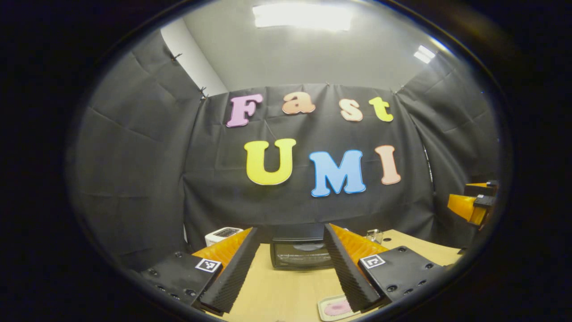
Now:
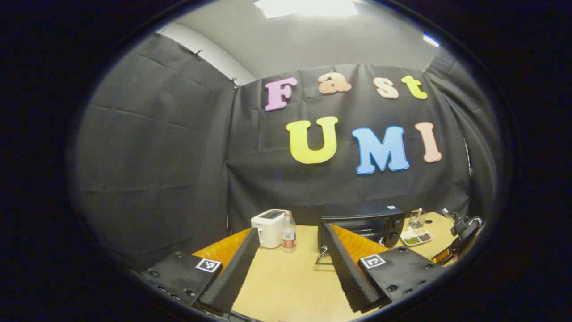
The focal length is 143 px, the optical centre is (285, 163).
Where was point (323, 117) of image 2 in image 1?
[281, 139]
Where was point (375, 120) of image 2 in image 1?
[334, 144]
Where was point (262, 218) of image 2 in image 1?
[216, 236]
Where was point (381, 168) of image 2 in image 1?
[337, 191]
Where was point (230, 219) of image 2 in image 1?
[188, 234]
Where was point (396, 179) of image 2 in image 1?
[352, 201]
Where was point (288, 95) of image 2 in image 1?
[251, 112]
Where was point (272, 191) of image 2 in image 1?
[227, 209]
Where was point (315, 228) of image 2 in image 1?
[268, 247]
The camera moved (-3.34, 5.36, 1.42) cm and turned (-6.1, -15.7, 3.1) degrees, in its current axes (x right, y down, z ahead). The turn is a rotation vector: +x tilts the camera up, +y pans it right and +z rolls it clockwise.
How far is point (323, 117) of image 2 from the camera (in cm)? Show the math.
Same point in image 1: (281, 139)
Lens distortion: too large to triangulate
Depth: about 91.6 cm
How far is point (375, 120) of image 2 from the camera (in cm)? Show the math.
Same point in image 1: (334, 144)
Lens distortion: too large to triangulate
Depth: about 79.0 cm
